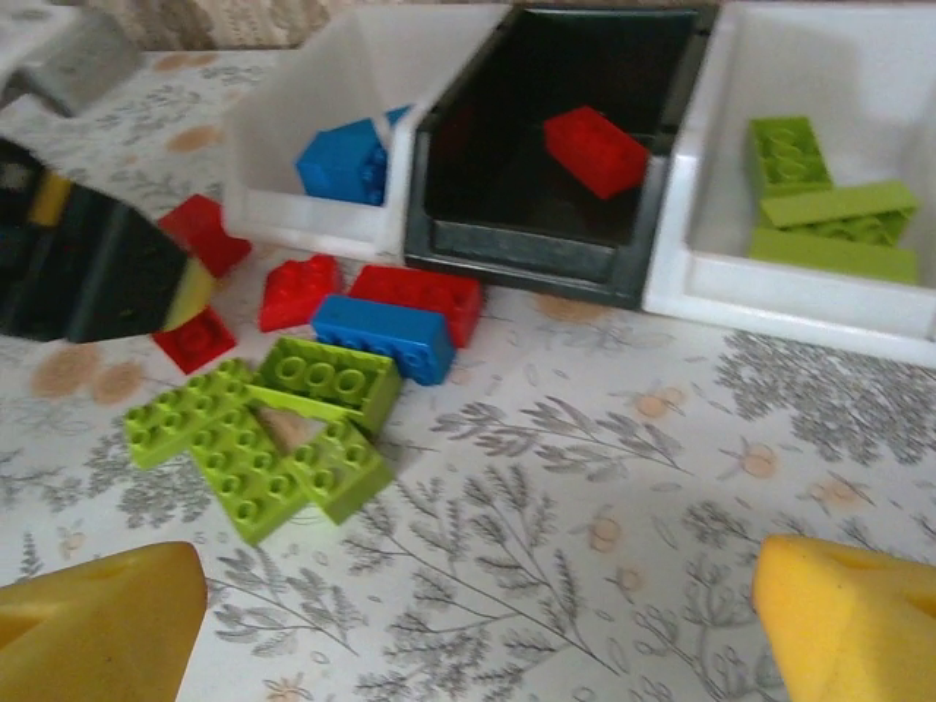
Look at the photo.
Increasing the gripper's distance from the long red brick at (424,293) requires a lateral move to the right.
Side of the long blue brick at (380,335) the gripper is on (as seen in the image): right
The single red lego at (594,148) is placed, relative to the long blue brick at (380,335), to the right in this shot.
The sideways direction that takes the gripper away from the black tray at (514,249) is left.
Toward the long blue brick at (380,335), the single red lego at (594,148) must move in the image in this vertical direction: down.
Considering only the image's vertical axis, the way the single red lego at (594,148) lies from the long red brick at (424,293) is up.
